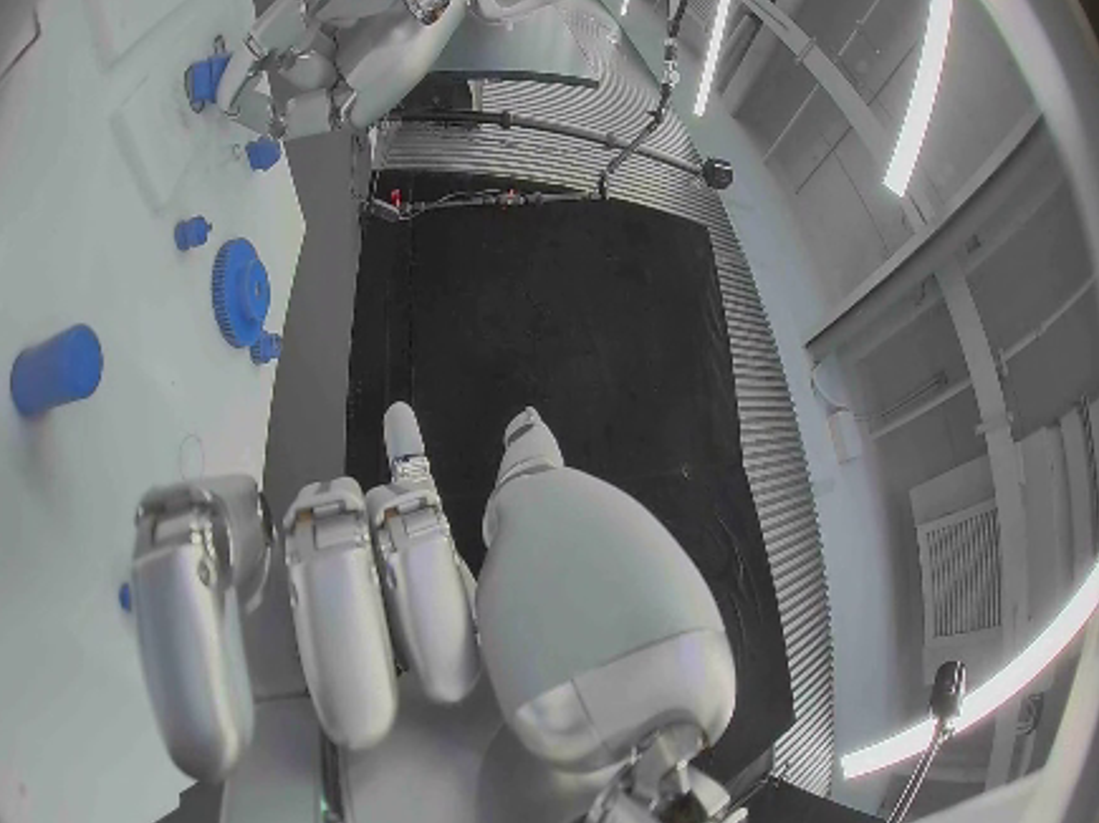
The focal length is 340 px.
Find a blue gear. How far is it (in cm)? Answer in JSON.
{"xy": [238, 278], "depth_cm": 17.2}
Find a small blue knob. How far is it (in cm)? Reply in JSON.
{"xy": [264, 152], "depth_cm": 17.8}
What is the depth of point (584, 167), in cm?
117.5
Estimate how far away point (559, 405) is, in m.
0.98
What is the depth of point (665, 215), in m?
1.29
